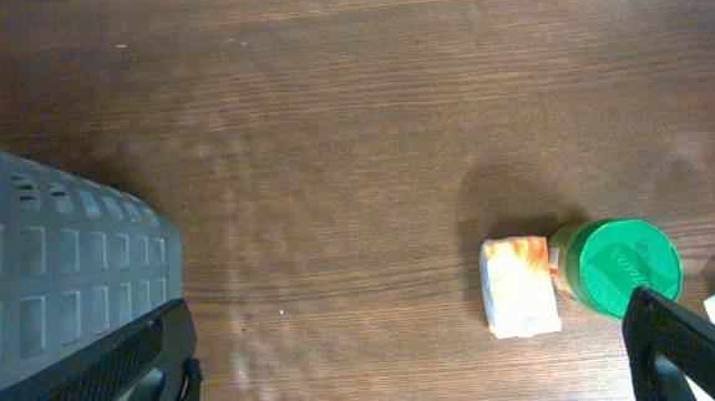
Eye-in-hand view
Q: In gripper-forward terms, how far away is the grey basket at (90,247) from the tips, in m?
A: approx. 0.126 m
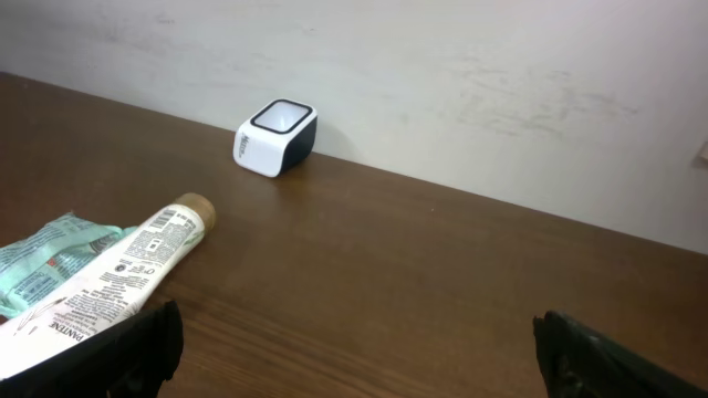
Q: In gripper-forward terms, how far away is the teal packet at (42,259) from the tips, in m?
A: approx. 0.153 m
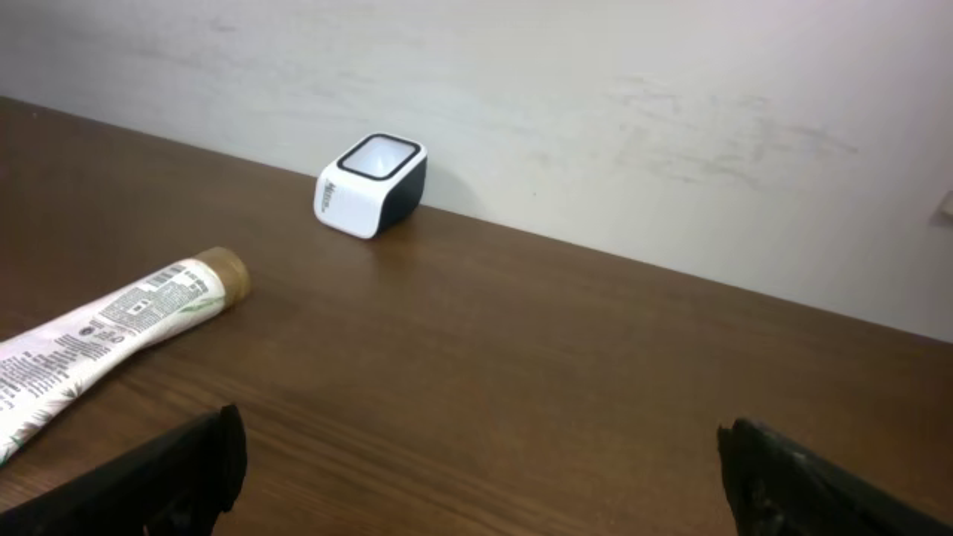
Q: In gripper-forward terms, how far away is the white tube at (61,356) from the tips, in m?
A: approx. 0.154 m
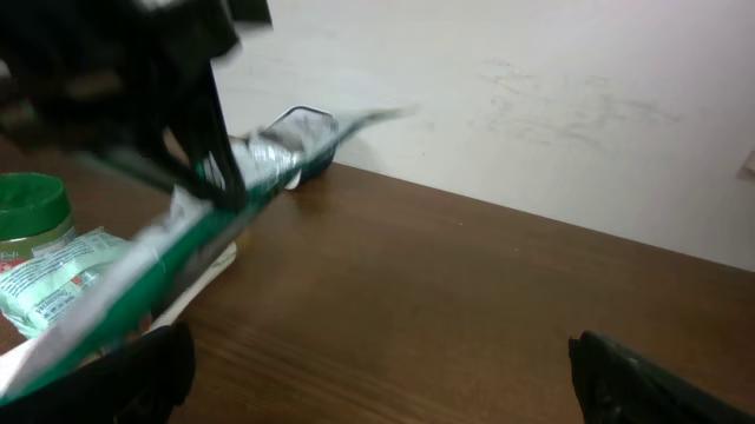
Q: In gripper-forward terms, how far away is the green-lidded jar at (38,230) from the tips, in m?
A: approx. 0.174 m
